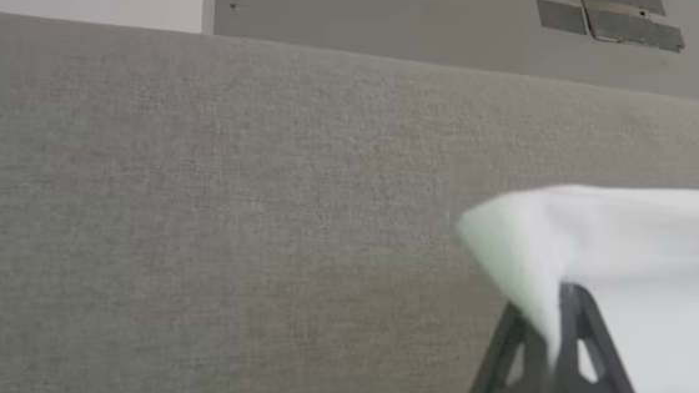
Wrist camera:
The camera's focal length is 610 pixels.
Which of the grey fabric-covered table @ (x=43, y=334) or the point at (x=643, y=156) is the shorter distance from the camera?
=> grey fabric-covered table @ (x=43, y=334)
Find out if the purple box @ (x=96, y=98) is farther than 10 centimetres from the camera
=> Not visible
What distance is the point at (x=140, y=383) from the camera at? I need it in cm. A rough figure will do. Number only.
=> 20
